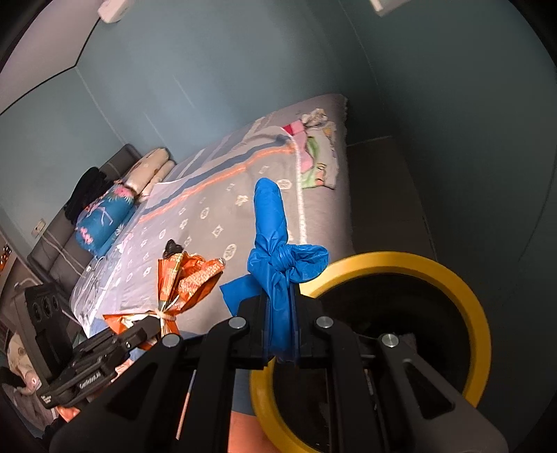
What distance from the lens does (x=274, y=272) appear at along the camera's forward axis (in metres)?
0.114

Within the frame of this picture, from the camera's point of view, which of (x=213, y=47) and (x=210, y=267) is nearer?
(x=210, y=267)

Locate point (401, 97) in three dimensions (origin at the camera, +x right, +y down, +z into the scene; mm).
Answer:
(548, -580, 720)

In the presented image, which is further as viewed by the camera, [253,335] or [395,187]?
[395,187]

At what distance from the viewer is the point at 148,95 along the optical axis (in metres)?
1.542

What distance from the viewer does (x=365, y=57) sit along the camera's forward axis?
1.039 m

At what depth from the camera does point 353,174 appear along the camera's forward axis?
130.9 cm

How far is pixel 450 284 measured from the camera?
0.583 ft

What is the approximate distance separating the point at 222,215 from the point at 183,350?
0.611m

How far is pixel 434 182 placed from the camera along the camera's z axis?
0.621 metres

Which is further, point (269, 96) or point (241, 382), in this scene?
point (269, 96)

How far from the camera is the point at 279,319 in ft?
0.324

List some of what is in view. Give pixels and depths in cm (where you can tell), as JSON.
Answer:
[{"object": "knotted blue plastic glove", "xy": [275, 244], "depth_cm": 12.5}, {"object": "bin", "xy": [463, 289]}]

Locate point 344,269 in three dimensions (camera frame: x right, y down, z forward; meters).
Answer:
(0.084, 0.057, 0.265)

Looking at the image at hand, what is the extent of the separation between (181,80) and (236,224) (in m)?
1.693

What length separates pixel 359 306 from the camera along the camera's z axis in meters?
0.278

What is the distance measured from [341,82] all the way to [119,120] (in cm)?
245.3

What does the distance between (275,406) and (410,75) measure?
34.55 inches
